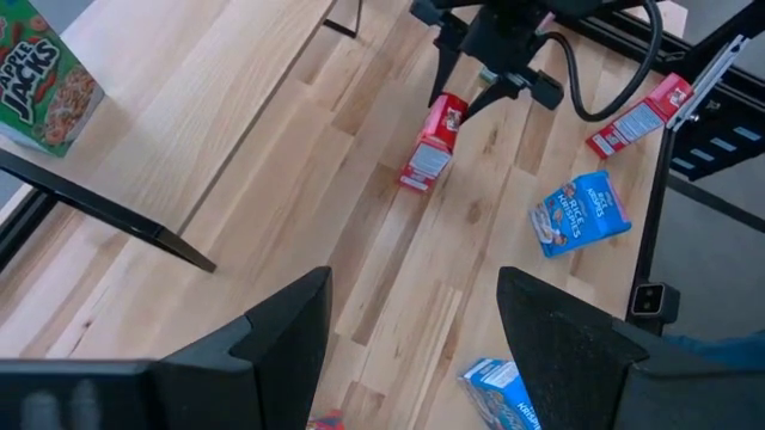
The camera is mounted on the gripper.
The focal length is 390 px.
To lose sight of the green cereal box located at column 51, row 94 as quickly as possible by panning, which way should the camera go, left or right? right
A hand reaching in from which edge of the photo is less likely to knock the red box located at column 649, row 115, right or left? left
